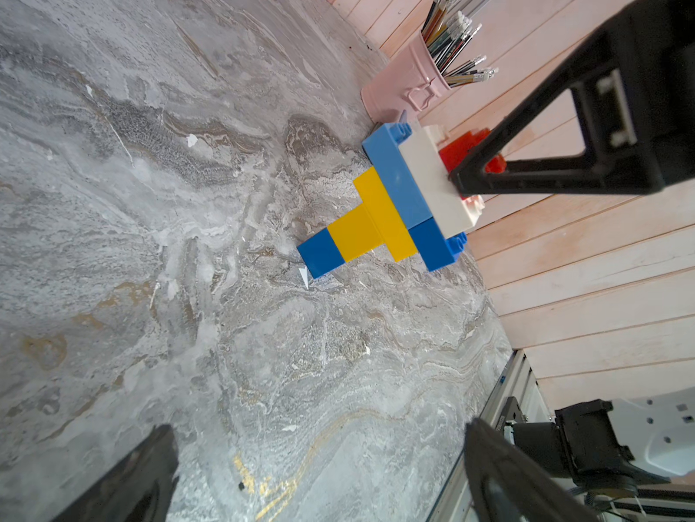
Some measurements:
Need the farther of point x=159, y=145 and point x=337, y=433 from the camera. Answer: point x=337, y=433
Need the farther of point x=145, y=273 and point x=152, y=139 from the camera. Answer: point x=152, y=139
Need the farther of point x=134, y=389 and point x=151, y=39 from the camera. Answer: point x=151, y=39
